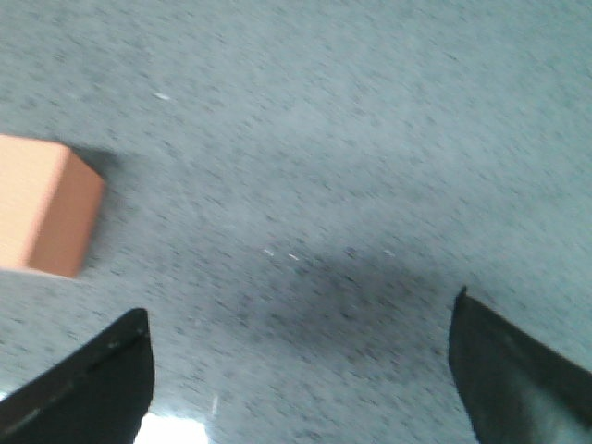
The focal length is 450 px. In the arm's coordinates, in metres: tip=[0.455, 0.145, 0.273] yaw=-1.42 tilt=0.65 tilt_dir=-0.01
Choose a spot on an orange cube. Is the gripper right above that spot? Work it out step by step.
Orange cube: pixel (43, 216)
Going straight down, the gripper lands at: (272, 340)
Gap right in the picture ≈ -0.106 m
Gap up in the picture ≈ 0.056 m
Picture right, in the arm's axes = (cos(yaw), sin(yaw)) = (cos(-1.42), sin(-1.42)) = (0.150, -0.989)
Picture up, in the arm's axes = (-sin(yaw), cos(yaw)) = (0.989, 0.150)
Move = gap right × picture right + gap up × picture up = -0.106 × (0.150, -0.989) + 0.056 × (0.989, 0.150) = (0.039, 0.113) m
Target = tip + move = (0.455, 0.145) + (0.039, 0.113) = (0.494, 0.258) m
Distance to move = √(0.039² + 0.113²) = 0.120 m
Lined up (within 0.02 m)? 0.120 ≥ 0.02, so no
